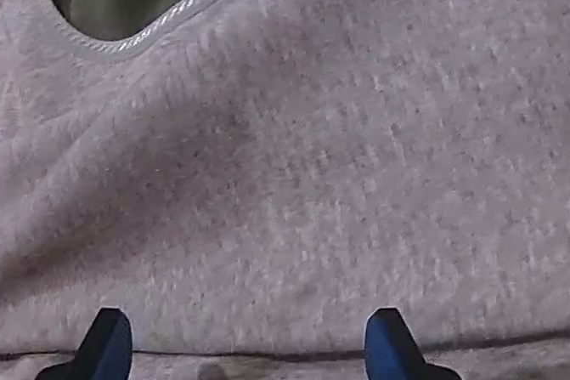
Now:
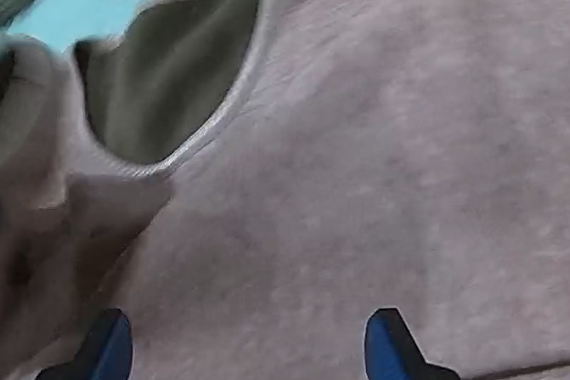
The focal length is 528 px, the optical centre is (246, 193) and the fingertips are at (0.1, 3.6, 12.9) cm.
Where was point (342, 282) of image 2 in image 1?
[362, 196]
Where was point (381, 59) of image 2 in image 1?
out of view
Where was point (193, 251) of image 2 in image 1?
[169, 141]
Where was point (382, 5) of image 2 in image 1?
out of view
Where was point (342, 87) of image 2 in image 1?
out of view
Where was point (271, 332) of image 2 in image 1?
[263, 252]
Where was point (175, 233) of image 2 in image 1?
[147, 116]
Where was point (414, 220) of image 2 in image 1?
[462, 128]
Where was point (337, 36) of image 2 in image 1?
out of view
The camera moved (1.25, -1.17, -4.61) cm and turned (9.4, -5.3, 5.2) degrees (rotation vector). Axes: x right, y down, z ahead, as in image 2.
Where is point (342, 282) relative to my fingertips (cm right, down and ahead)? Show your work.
Same point in image 1: (362, 196)
Lens distortion: small
With the camera's turn undone = (362, 196) rotated by (-9.4, 5.3, -5.2) degrees = (420, 271)
Disparity in x = 420 - 342 = 78 px
Pixels from centre = 420 - 246 = 174 px
Depth = (focal length * move right - pixels from centre * move ahead) / disparity = (528 * 1.25 - 174 * (-4.61)) / 78 = (660 - (-802.14)) / 78 = 1462.14 / 78 = 18.7 cm
Right of the camera = (x - centre x) * depth / focal length = (342 - 246) * 18.7 / 528 = 3.4 cm
Down from the camera = (y - centre y) * depth / focal length = (282 - 193) * 18.7 / 528 = 3.2 cm
Offset = (right, down, depth) - fingertips = (3.4, 3.2, 18.7) - (0.1, 3.6, 12.9) = (3.3, -0.4, 5.8) cm
Between the fingers? no
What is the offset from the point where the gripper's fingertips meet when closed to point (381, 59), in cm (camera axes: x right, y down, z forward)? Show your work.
Same point in image 1: out of view, so can't triangulate
Estimated depth: about 19.8 cm
Right of the camera: about 5.3 cm
Down from the camera: about -5.2 cm
Offset = (right, down, depth) - fingertips = (5.3, -5.2, 19.8) - (0.1, 3.6, 12.9) = (5.2, -8.8, 6.9) cm
Between the fingers? no
